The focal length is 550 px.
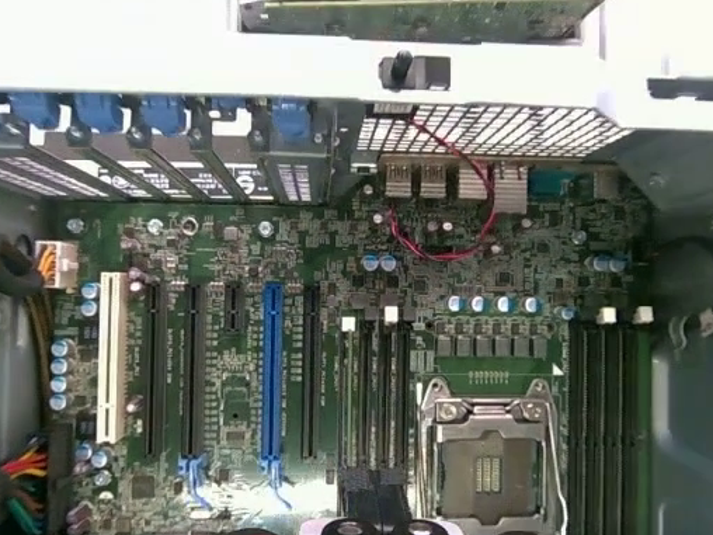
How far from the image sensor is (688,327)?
279mm

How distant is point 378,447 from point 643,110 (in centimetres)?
20.2

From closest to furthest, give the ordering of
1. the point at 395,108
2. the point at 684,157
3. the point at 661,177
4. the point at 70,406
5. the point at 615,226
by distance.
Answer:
the point at 395,108, the point at 684,157, the point at 661,177, the point at 70,406, the point at 615,226

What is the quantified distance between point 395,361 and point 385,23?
16.7 cm

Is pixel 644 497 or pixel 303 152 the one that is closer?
pixel 303 152

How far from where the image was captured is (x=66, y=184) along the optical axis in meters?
0.249

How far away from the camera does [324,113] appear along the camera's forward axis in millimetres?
189

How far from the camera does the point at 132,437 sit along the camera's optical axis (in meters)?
0.285

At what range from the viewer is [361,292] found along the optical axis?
0.294 metres

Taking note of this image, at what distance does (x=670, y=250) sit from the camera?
0.941ft

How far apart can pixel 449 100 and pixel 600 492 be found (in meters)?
0.247

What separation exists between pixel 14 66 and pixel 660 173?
9.42 inches

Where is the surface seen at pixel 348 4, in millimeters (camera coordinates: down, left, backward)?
(-114, 3, -241)

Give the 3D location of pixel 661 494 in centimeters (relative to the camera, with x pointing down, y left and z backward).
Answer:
(12.2, -16.4, -29.4)

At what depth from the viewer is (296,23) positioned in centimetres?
25.3

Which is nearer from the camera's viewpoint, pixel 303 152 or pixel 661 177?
pixel 303 152

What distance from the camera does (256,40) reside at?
0.147 metres

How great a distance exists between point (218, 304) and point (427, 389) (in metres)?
0.120

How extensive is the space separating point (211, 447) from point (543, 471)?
0.579 feet

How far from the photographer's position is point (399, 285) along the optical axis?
0.978ft

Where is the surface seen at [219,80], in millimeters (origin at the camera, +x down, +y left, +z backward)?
(-49, 36, -146)

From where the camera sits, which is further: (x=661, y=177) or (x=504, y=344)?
(x=504, y=344)

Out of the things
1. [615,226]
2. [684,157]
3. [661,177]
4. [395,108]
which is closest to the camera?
[395,108]
